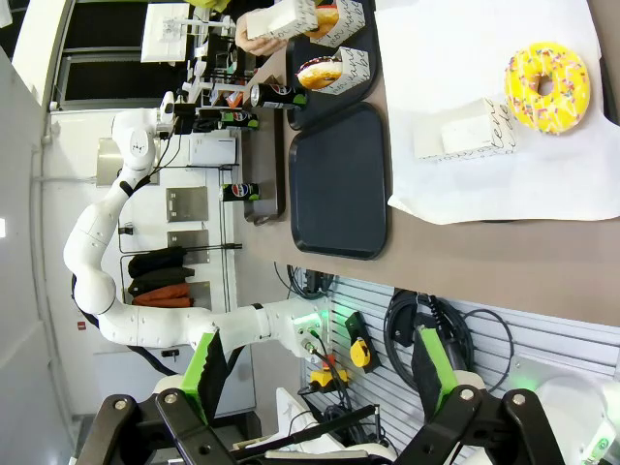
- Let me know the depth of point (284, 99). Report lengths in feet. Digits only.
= 2.3
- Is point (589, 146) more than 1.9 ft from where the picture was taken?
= No
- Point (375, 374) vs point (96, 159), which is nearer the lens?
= point (375, 374)
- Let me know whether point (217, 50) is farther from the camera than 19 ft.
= No
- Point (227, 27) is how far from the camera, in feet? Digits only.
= 10.1
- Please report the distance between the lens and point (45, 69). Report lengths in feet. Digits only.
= 9.1
